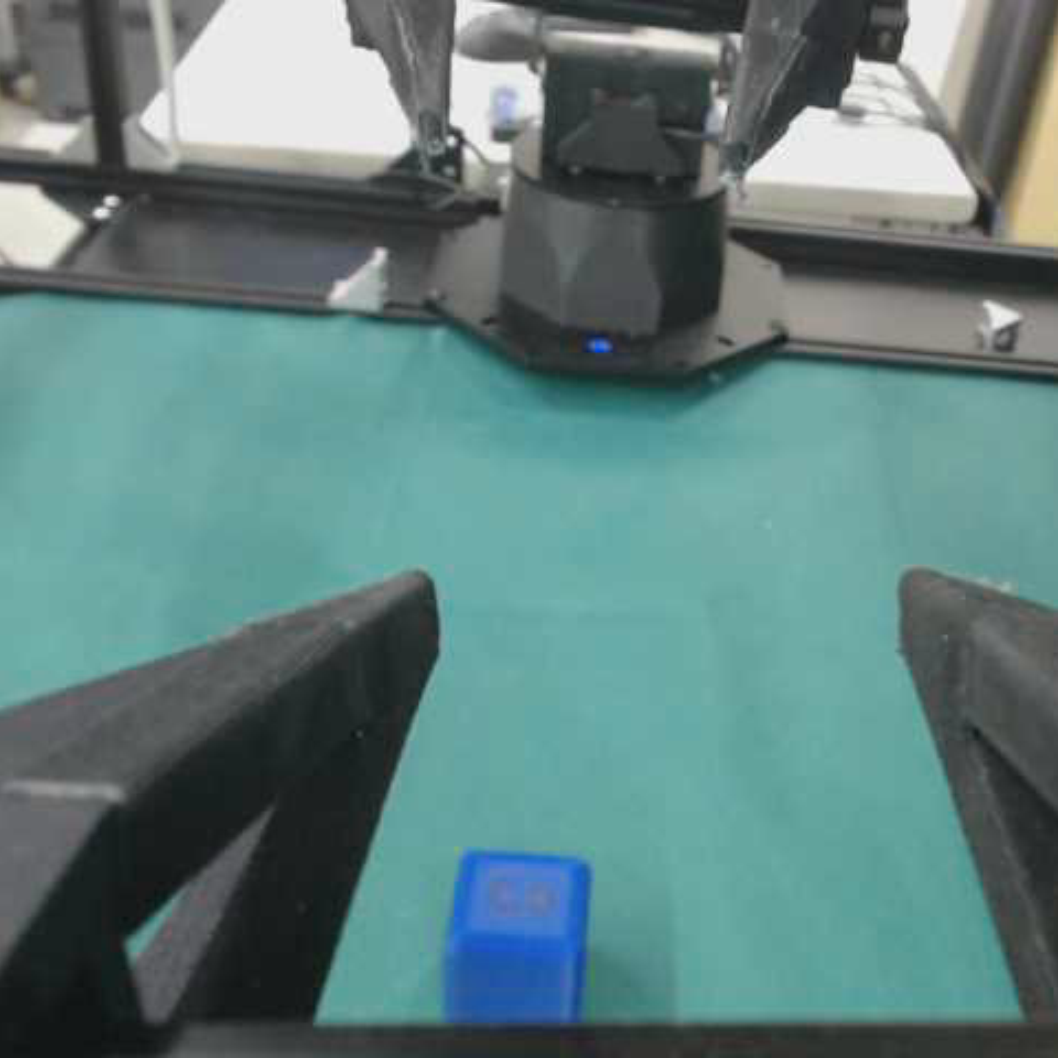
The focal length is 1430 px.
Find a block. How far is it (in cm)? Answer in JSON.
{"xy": [519, 937], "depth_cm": 40.2}
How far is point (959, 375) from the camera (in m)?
0.769
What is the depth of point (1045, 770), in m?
0.111
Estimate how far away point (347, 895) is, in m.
0.131
